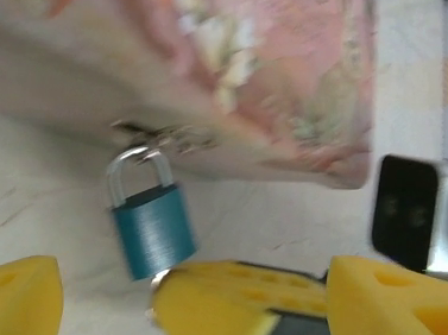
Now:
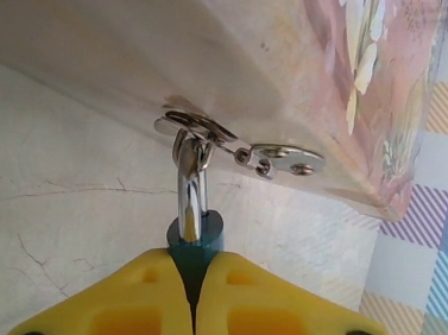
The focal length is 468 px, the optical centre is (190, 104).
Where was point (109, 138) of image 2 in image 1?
hidden
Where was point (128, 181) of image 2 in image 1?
hidden
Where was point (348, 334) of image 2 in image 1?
on the gripper
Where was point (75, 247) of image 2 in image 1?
hidden
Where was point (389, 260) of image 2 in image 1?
out of view
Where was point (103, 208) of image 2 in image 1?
hidden
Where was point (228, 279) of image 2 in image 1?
on the gripper
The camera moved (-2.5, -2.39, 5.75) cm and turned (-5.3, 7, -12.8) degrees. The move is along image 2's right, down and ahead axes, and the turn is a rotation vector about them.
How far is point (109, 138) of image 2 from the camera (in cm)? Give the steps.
In image 1: hidden, so can't triangulate
Depth ≈ 16.1 cm
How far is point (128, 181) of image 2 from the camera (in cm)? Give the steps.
In image 1: hidden, so can't triangulate
Depth ≈ 17.4 cm
